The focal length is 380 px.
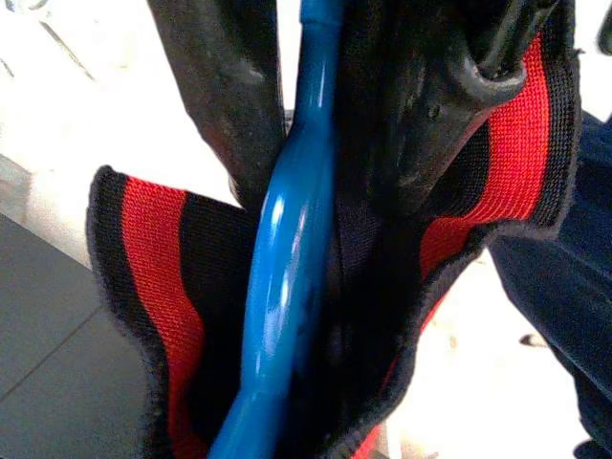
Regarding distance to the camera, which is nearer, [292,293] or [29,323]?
[292,293]

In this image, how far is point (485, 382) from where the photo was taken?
98.9 centimetres

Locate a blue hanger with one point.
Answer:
(287, 250)

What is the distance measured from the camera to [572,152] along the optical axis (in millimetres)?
76

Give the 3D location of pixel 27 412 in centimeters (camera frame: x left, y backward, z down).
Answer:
(35.4, -47.7, 22.8)

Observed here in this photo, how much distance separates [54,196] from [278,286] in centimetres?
103.2

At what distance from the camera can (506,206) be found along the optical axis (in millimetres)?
80

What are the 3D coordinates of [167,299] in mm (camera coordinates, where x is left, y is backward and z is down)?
(26, -71, 12)

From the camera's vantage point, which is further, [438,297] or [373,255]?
[373,255]

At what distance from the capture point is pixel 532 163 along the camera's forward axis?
7.8cm

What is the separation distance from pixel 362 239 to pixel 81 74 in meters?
0.93

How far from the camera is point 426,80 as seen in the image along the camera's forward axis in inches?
2.38

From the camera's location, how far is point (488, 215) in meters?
0.08

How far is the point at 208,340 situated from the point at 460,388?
3.596 ft

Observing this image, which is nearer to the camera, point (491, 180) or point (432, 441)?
point (491, 180)

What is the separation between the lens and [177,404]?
65 mm

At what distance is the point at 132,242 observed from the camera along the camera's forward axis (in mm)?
70

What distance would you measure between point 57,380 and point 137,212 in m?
0.60

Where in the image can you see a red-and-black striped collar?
(163, 316)
